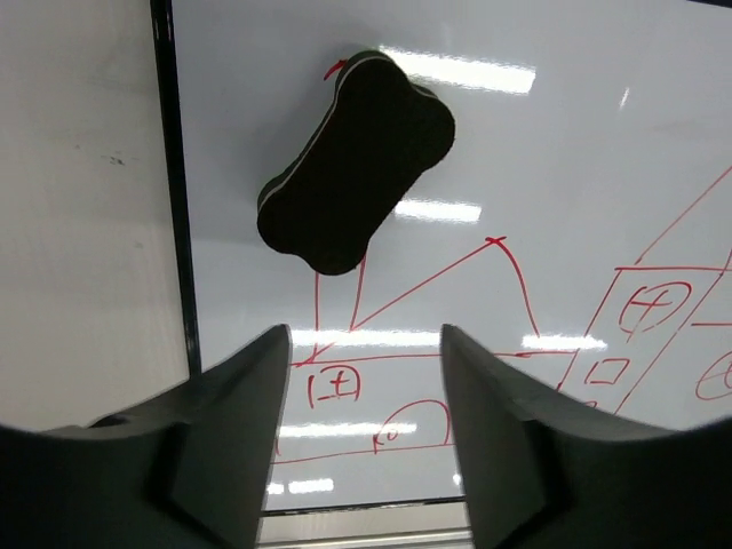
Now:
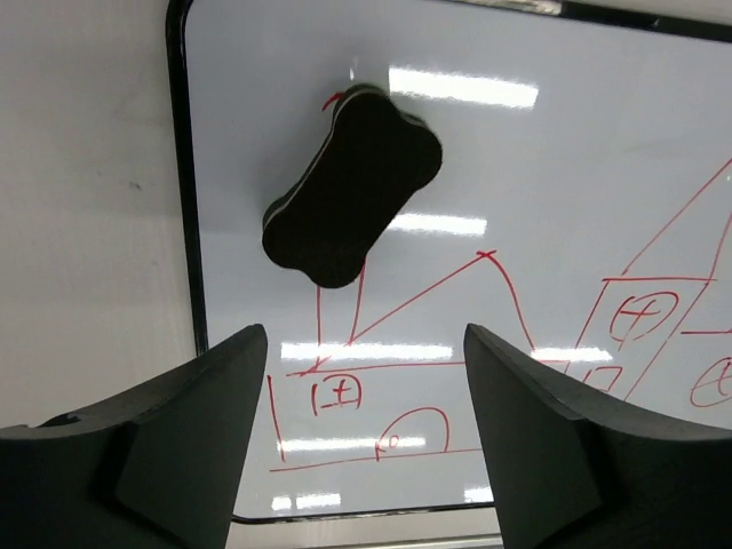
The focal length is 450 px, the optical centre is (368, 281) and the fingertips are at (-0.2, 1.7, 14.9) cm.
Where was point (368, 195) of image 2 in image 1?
[374, 173]
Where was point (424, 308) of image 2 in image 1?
[429, 296]
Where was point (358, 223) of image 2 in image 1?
[362, 204]
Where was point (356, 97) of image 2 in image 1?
[362, 64]
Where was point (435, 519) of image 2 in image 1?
[429, 512]
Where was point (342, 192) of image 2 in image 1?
[345, 169]
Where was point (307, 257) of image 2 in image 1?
[305, 242]
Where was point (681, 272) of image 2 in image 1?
[695, 262]
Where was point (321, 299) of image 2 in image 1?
[320, 286]
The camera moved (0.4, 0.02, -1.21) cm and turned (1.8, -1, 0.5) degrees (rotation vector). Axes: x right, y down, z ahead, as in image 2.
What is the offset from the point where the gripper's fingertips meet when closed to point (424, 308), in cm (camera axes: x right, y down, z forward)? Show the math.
In image 1: (429, 296)
Lens distortion: small
Corrected for the turn = (429, 296) rotated by (-1.8, 1, -0.5) degrees = (437, 310)
Shift in x = 437 - 424 = 13 px
Pixels from centre = 437 - 368 = 69 px
Depth = (focal length * move right - pixels from centre * move ahead) / shift = (450 * 0.4 - 69 * (-1.21)) / 13 = (180 - (-83.49)) / 13 = 263.49 / 13 = 20.3 cm
Right of the camera = (x - centre x) * depth / focal length = (424 - 368) * 20.3 / 450 = 2.5 cm
Down from the camera = (y - centre y) * depth / focal length = (308 - 281) * 20.3 / 450 = 1.2 cm
Offset = (right, down, depth) - fingertips = (2.5, 1.2, 20.3) - (-0.2, 1.7, 14.9) = (2.7, -0.5, 5.4) cm
Between the fingers? no
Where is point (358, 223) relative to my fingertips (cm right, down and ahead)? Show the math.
In image 1: (362, 204)
Lens distortion: small
Corrected for the turn = (362, 204) rotated by (-1.8, 1, -0.5) degrees = (369, 219)
Shift in x = 369 - 358 = 11 px
Pixels from centre = 369 - 368 = 1 px
Depth = (focal length * move right - pixels from centre * move ahead) / shift = (450 * 0.4 - 1 * (-1.21)) / 11 = (180 - (-1.21)) / 11 = 181.21 / 11 = 16.5 cm
Right of the camera = (x - centre x) * depth / focal length = (358 - 368) * 16.5 / 450 = -0.4 cm
Down from the camera = (y - centre y) * depth / focal length = (223 - 281) * 16.5 / 450 = -2.1 cm
Offset = (right, down, depth) - fingertips = (-0.4, -2.1, 16.5) - (-0.2, 1.7, 14.9) = (-0.2, -3.8, 1.6) cm
Between the fingers? no
